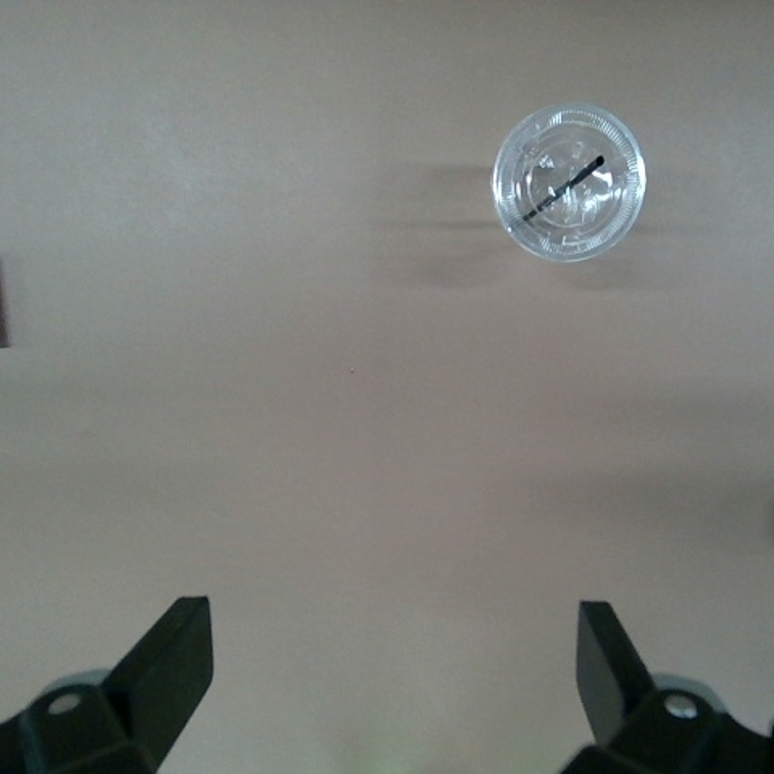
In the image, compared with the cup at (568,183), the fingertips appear lower.
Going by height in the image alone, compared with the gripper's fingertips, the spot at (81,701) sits lower.
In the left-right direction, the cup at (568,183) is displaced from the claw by 9.5 centimetres right.
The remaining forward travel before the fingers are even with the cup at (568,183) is 26.2 centimetres.
